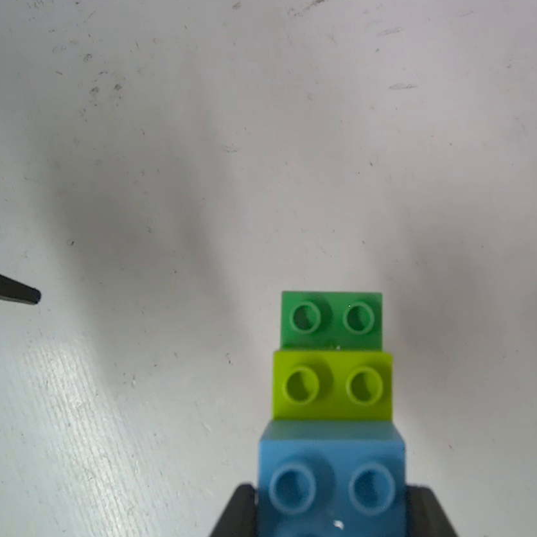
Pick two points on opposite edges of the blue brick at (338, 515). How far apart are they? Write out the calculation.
True size ≈ 2.9 cm
Edges: (258, 515), (405, 516)
Size in pixels = √((405 − 258)² + (516 − 515)²) = 147 px
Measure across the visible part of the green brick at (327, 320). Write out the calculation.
True size ≈ 2.6 cm
Edges: (281, 319), (381, 322)
Size in pixels = √((381 − 281)² + (322 − 319)²) = 100 px
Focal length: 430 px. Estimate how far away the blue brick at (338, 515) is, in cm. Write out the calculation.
Depth = focal length × true size / size in pixels = 430 × 2.9 / 147 = 8.5 cm
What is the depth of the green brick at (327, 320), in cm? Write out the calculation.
Depth = focal length × true size / size in pixels = 430 × 2.6 / 100 = 11.2 cm
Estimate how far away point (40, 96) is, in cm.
26.8
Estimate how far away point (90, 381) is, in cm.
25.3
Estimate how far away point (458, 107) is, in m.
0.274
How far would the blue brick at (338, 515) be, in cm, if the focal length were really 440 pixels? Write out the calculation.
Depth = focal length × true size / size in pixels = 440 × 2.9 / 147 = 8.7 cm
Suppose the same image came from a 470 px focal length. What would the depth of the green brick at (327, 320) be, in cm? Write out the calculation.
Depth = focal length × true size / size in pixels = 470 × 2.6 / 100 = 12.2 cm
